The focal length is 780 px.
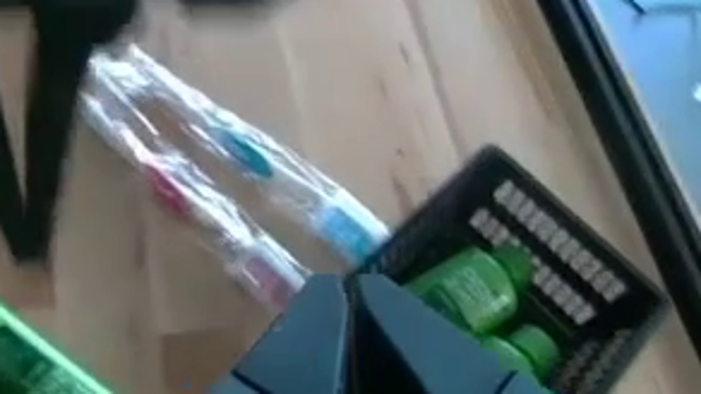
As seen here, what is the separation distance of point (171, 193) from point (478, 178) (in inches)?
5.96

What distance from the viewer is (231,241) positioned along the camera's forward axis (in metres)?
0.38

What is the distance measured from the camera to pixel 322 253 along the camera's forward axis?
1.287 ft

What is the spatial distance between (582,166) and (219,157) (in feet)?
0.70

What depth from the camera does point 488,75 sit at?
0.48m

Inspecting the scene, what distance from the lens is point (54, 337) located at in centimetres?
33.7

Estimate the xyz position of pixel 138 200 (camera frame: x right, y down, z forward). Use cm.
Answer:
(-10.6, 0.2, 37.9)

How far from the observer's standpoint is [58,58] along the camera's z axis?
21.0 cm

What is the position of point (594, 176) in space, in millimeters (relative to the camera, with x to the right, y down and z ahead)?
(140, -12, 463)

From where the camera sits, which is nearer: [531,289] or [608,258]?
[608,258]

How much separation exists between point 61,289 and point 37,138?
154mm

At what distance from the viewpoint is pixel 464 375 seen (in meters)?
0.07

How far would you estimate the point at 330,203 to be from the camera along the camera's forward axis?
39.5 centimetres

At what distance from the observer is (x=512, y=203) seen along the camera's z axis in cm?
39.4

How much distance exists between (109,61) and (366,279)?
338mm

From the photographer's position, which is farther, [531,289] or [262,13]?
[262,13]

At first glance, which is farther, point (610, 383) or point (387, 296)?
point (610, 383)
